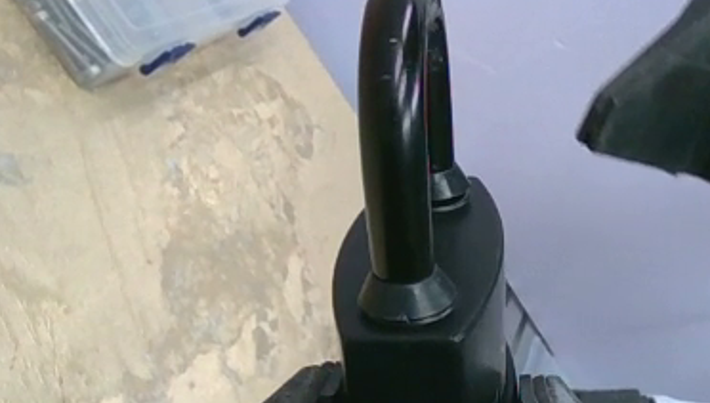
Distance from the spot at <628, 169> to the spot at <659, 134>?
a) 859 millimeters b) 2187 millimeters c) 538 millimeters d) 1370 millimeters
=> c
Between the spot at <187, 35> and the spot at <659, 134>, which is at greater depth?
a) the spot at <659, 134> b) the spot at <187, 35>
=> b
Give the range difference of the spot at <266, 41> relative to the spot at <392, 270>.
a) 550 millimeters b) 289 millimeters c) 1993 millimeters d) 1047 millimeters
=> a
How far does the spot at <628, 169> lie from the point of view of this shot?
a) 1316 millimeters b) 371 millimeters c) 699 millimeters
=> c
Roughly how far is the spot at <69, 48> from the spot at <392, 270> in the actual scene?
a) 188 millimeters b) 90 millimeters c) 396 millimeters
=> c
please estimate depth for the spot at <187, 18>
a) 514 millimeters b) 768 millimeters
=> a
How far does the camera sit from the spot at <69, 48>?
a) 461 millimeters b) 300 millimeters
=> a
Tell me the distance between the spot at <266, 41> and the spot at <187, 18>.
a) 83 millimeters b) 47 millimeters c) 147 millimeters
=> c
